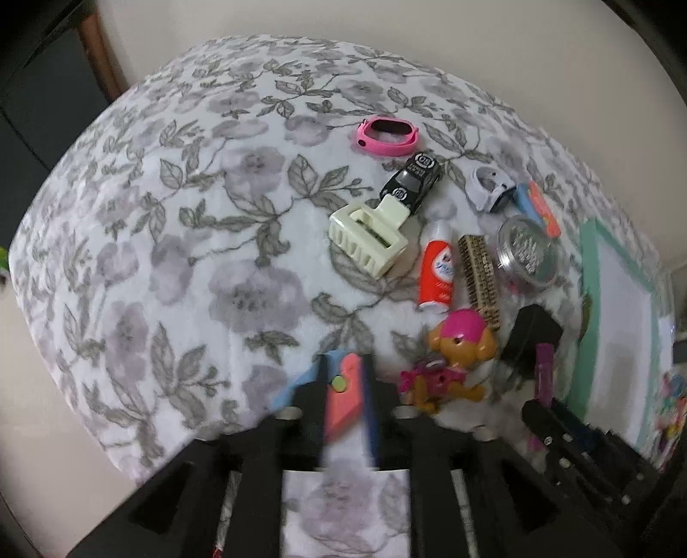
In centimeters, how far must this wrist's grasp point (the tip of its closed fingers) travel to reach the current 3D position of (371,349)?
5.5

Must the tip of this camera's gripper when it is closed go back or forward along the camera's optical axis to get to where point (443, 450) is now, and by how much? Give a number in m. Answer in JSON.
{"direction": "back", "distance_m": 0.068}

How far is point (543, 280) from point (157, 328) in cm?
32.0

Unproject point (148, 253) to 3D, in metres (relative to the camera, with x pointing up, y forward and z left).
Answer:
(0.038, 0.189, 0.174)

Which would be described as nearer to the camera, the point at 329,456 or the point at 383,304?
the point at 329,456

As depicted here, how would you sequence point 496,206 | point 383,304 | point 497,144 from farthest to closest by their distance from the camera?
1. point 497,144
2. point 496,206
3. point 383,304

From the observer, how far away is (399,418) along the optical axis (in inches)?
3.08

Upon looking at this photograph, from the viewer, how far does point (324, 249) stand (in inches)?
7.90

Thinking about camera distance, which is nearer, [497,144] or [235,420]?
[235,420]

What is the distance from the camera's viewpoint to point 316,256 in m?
0.20

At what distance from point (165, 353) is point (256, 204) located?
5.63 inches

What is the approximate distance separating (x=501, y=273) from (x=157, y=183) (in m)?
0.35

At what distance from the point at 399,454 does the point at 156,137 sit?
1.312 feet

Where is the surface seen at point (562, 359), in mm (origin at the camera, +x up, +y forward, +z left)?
(-63, 188, -217)

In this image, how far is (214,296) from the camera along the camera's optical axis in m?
0.18

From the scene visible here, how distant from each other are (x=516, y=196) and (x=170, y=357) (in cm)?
35.9

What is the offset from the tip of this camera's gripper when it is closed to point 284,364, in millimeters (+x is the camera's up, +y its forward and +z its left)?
(-13, 44, 40)

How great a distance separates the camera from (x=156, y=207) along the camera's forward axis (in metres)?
0.20

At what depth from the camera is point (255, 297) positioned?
18.6 centimetres

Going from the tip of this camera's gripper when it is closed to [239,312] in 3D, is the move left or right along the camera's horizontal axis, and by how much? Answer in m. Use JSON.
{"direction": "left", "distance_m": 0.074}

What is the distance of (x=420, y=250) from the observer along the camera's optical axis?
206 mm

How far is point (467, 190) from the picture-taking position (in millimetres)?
227

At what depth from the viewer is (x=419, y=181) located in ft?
0.65

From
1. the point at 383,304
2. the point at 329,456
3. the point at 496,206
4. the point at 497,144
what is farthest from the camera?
the point at 497,144

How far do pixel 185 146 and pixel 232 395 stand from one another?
0.27m

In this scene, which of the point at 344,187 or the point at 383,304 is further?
the point at 344,187

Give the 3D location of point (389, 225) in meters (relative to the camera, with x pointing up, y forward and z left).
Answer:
(0.051, 0.186, -0.034)
